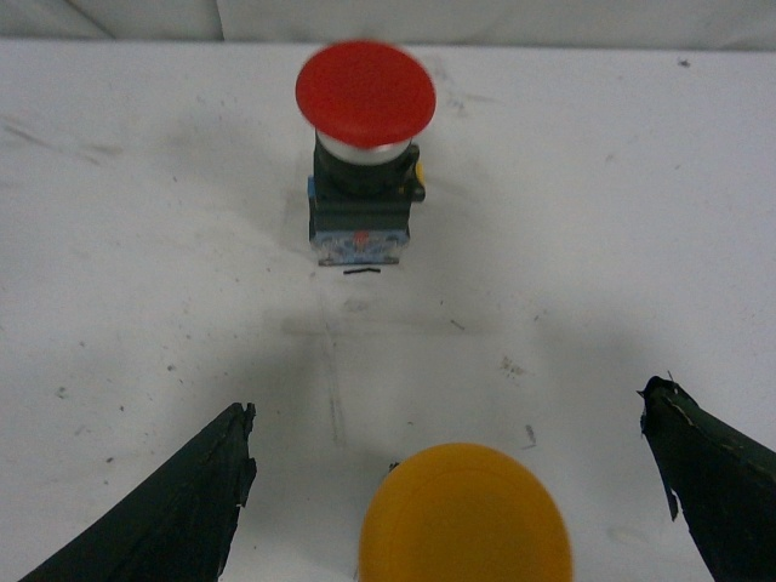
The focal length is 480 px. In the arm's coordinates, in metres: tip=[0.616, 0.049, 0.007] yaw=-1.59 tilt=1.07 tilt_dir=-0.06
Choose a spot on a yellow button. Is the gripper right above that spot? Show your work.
Yellow button: pixel (467, 515)
Where the gripper would land: (395, 472)
Offset right in the picture ≈ 0.006 m
Offset up in the picture ≈ -0.022 m
Picture right, in the arm's axes = (cos(yaw), sin(yaw)) = (cos(-1.59), sin(-1.59)) = (-0.019, -1.000)
Picture up, in the arm's axes = (-sin(yaw), cos(yaw)) = (1.000, -0.019)
Move = offset right · picture right + offset up · picture up = 0.006 · (-0.019, -1.000) + (-0.022) · (1.000, -0.019) = (-0.022, -0.006) m
Target = tip + move = (0.616, 0.049) + (-0.022, -0.006) = (0.594, 0.043) m
Distance to move = √((-0.022)² + (-0.006)²) = 0.023 m
Lined up (within 0.02 m)? 0.023 ≥ 0.02, so no
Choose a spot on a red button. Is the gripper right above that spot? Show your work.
Red button: pixel (366, 142)
Where the gripper would land: (395, 472)
Offset right in the picture ≈ -0.014 m
Offset up in the picture ≈ 0.070 m
Picture right, in the arm's axes = (cos(yaw), sin(yaw)) = (cos(-1.59), sin(-1.59)) = (-0.019, -1.000)
Picture up, in the arm's axes = (-sin(yaw), cos(yaw)) = (1.000, -0.019)
Move = offset right · picture right + offset up · picture up = -0.014 · (-0.019, -1.000) + 0.070 · (1.000, -0.019) = (0.070, 0.013) m
Target = tip + move = (0.616, 0.049) + (0.070, 0.013) = (0.686, 0.062) m
Distance to move = √(0.070² + 0.013²) = 0.071 m
Lined up (within 0.02 m)? 0.071 ≥ 0.02, so no
